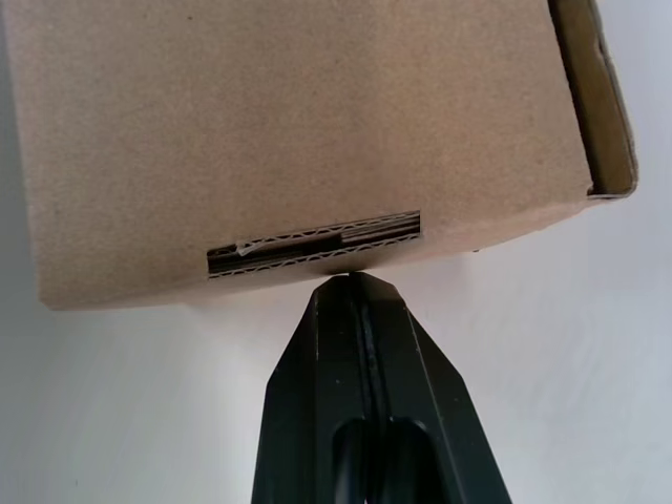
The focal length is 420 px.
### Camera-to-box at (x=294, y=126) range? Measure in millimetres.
62 millimetres.

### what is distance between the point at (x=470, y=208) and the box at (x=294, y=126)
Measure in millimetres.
30 millimetres.

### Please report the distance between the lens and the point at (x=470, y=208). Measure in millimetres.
64 millimetres.

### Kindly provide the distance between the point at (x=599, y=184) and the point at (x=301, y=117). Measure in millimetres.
53 millimetres.

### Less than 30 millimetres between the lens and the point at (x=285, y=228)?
No.

